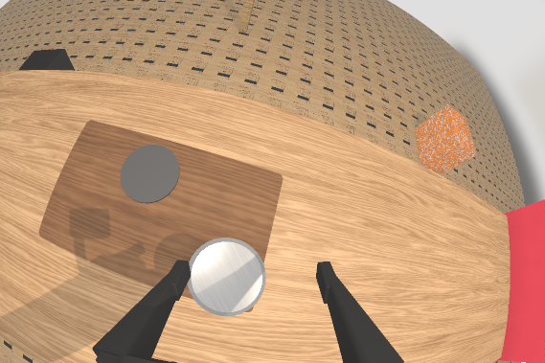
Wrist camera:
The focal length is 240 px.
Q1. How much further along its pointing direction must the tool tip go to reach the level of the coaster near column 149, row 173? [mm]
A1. Roughly 177 mm.

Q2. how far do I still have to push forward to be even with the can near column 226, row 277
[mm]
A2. Roughly 31 mm.

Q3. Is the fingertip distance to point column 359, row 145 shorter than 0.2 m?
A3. No.

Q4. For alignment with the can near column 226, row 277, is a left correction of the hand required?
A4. Yes.

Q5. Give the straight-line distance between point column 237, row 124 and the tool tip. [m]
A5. Roughly 0.280 m.

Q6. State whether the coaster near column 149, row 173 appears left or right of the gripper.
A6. Left.

